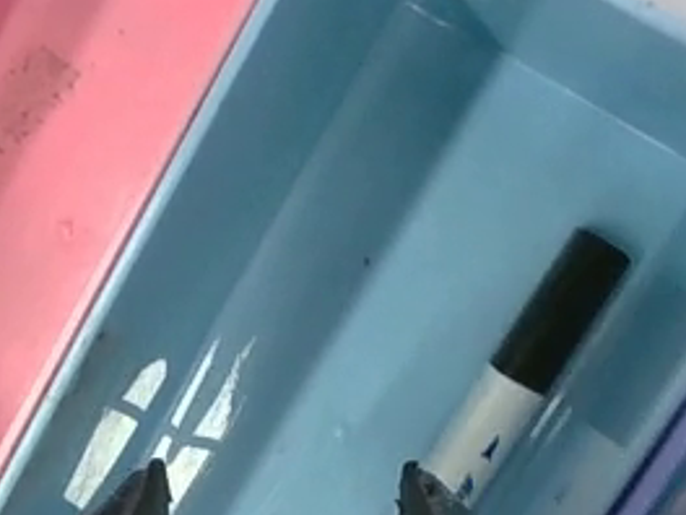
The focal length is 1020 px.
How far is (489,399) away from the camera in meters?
0.191

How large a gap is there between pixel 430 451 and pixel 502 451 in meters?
0.014

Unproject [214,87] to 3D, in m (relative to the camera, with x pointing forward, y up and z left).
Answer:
(0.137, 0.022, 0.017)

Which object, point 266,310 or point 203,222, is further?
point 266,310

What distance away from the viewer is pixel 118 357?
0.157 metres

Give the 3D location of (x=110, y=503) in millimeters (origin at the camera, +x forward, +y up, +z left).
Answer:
(126, -31, 30)

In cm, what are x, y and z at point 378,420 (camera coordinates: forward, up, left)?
(20.4, -3.3, -0.7)

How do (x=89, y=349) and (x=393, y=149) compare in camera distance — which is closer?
(x=89, y=349)

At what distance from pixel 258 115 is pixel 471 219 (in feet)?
0.195

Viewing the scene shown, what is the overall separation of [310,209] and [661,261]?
0.221ft

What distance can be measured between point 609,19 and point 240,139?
5.5 cm

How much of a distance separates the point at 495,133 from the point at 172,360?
0.075m

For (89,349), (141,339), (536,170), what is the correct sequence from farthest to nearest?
(536,170), (141,339), (89,349)

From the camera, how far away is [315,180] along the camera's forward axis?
0.204m

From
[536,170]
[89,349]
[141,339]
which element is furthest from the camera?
[536,170]

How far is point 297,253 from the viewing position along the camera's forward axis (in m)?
0.205

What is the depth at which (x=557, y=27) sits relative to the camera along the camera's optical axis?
0.516ft

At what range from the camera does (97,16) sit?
214 millimetres

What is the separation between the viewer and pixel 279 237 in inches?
8.10

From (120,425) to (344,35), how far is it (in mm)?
79

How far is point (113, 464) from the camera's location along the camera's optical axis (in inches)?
7.81

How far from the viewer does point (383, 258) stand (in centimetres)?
20.3

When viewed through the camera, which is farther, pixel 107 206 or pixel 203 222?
pixel 107 206
